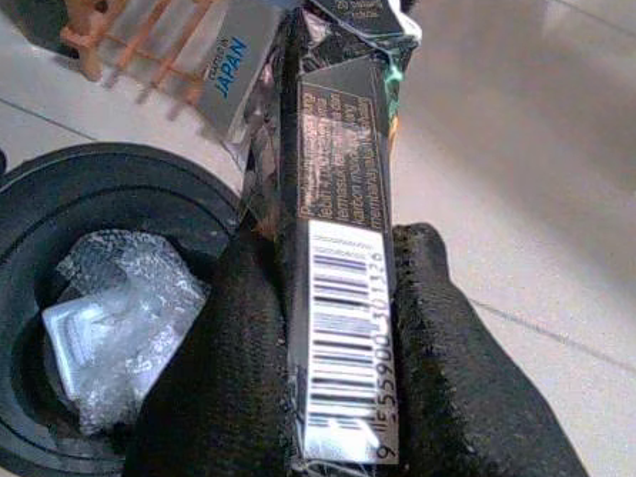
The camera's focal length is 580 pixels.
Answer this for the image: the crushed black packet seen at 330,234 closer to the camera than the surface at 143,313? Format: JSON
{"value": true}
Could you estimate how far the surface at 328,460 is from the camera in centimetres? Format: JSON
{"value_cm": 6.5}
Give me the range from the camera to the surface at 371,409. Answer in centimetres. Format: JSON
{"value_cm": 6.7}
Judge whether the surface at 213,243 lies more than 94 centimetres away from the camera. Format: JSON
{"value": false}
From where this photo was taken, how far away is the surface at 226,352 in centimetres? Format: JSON
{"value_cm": 6.2}
Of the surface at 30,236 and the surface at 236,129, is the latter farther from the camera? Format: JSON
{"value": false}
